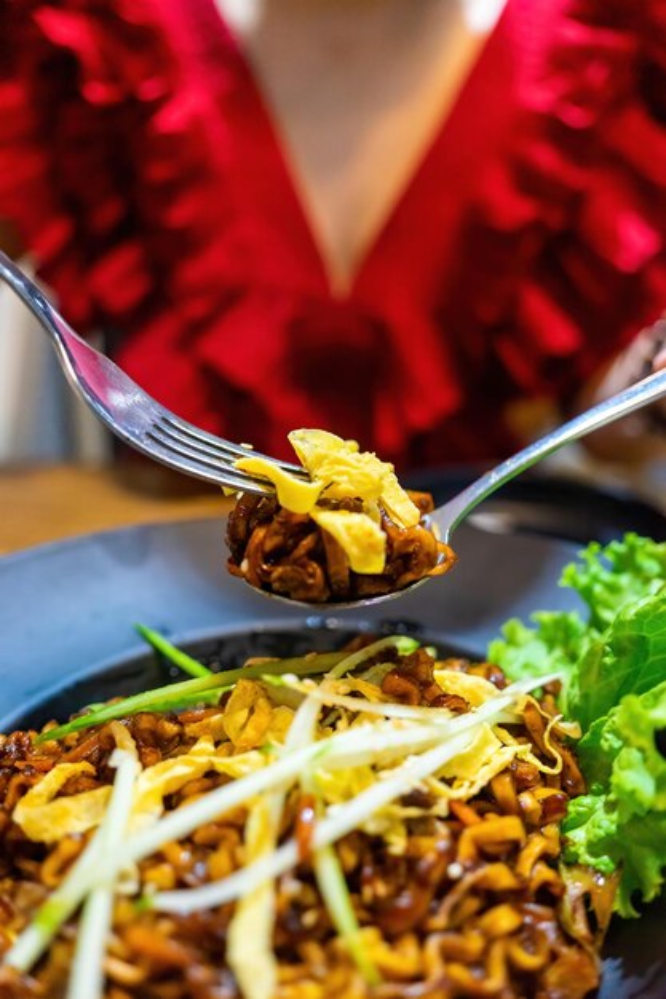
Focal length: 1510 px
### Where along the depth axis is the fork tine at x=219, y=444, counting from the camera? Use m. Tell me briefly.
Around 0.398 metres.

### Which is further off, the food on spoon at x=333, y=527 or the spot at pixel x=601, y=605? Tell me briefly.
The spot at pixel x=601, y=605 is farther.

### What distance separates the yellow garnish at x=340, y=484 from the green garnish at x=195, y=691? Use m. Tell me briefly.
About 0.071 metres.

### Where along the depth axis is the yellow garnish at x=340, y=484, counting from the camera? Use m. Tell me briefly.
About 0.382 metres.

